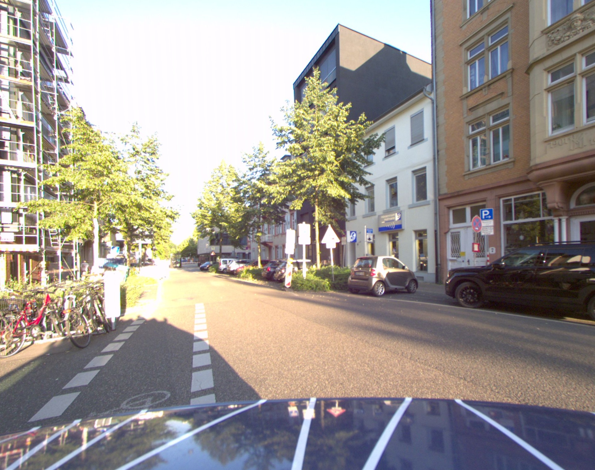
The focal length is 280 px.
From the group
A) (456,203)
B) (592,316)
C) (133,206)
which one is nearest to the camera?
(592,316)

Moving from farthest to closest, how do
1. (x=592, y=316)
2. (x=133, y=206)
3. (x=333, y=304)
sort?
(x=133, y=206)
(x=333, y=304)
(x=592, y=316)

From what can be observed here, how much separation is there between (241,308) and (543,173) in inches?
430

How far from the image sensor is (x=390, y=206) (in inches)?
707

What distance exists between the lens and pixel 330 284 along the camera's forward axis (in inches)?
495

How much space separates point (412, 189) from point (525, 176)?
5799 mm

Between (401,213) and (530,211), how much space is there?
19.8 feet

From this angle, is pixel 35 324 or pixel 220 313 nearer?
pixel 35 324

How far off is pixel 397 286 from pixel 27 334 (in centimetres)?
1029

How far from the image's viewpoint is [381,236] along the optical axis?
18.2m

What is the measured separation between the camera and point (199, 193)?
36961 millimetres

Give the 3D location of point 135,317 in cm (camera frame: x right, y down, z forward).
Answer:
(-474, 245, 842)

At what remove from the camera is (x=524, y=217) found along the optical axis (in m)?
12.6

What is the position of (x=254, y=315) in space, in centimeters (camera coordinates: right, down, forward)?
(-120, 226, 784)

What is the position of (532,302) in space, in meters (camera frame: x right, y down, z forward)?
(5.43, 1.55, 6.09)

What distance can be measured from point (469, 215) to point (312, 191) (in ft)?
26.0

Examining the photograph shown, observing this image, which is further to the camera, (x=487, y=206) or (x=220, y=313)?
(x=487, y=206)

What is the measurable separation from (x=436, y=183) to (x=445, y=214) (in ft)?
5.70

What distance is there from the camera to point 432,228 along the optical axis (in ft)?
47.9

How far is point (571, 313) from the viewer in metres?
5.51

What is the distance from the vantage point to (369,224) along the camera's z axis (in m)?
19.3

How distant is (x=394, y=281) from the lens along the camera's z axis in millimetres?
10567

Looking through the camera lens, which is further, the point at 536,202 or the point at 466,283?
the point at 536,202
